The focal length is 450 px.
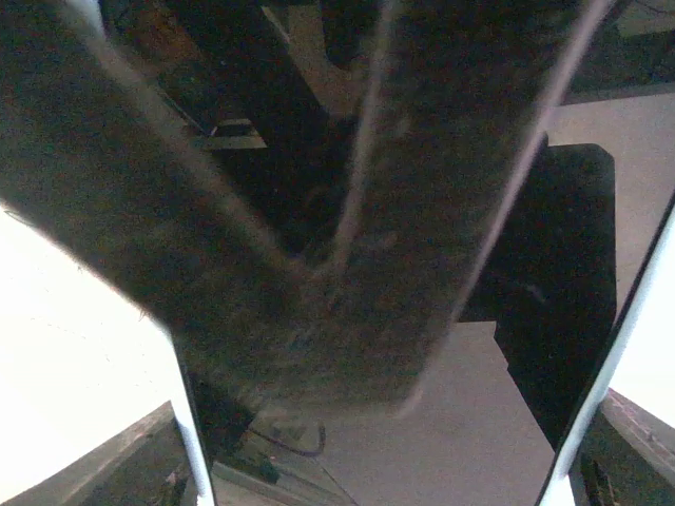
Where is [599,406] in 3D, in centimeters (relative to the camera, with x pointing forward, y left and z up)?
(7.3, -4.5, -2.6)

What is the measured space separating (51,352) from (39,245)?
4.1cm

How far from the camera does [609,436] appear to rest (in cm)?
6.6

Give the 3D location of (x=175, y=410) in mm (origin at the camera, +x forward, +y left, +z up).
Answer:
(80, 28, -27)

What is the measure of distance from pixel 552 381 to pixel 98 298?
17.5 centimetres

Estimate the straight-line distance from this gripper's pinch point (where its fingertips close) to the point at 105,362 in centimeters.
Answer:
14.0

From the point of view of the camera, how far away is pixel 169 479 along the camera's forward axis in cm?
7.2

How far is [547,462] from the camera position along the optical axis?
8.6 centimetres

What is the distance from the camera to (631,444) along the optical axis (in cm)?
6.2

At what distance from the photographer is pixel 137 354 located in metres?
0.195

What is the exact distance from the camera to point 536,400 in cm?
8.4

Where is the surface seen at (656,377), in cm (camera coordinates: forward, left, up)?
(44.5, -33.7, -13.2)

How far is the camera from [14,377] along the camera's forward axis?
174 mm

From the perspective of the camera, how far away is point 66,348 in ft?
0.601

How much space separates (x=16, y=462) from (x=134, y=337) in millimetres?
56

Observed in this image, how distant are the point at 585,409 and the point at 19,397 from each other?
0.189m

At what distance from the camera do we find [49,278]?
7.23 inches

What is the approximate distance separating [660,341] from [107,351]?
49.3cm
